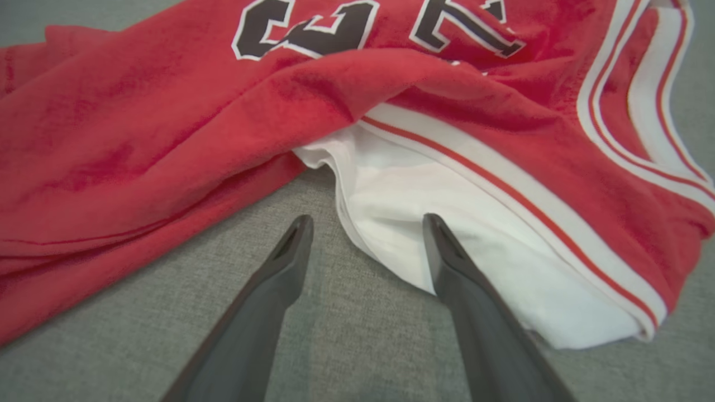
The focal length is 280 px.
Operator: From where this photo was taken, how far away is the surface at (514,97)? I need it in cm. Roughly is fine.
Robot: 11 centimetres
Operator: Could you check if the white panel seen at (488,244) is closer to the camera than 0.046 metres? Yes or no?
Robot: no
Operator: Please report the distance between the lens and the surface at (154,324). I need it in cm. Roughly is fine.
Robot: 11 centimetres
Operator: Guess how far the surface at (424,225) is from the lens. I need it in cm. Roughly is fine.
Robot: 10 centimetres
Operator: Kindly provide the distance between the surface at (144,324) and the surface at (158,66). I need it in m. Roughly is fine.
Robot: 0.13 metres
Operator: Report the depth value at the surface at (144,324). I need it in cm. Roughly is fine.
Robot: 11 centimetres
